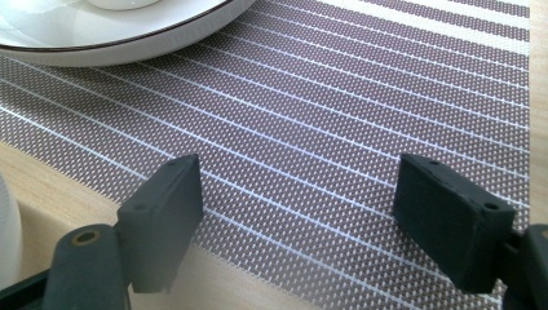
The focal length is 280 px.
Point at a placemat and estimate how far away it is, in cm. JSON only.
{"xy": [334, 84], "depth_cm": 13.6}
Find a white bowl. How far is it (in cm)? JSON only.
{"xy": [57, 32], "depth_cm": 14.5}
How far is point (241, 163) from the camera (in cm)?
11.5
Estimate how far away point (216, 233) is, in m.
0.101
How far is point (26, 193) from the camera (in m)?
0.110
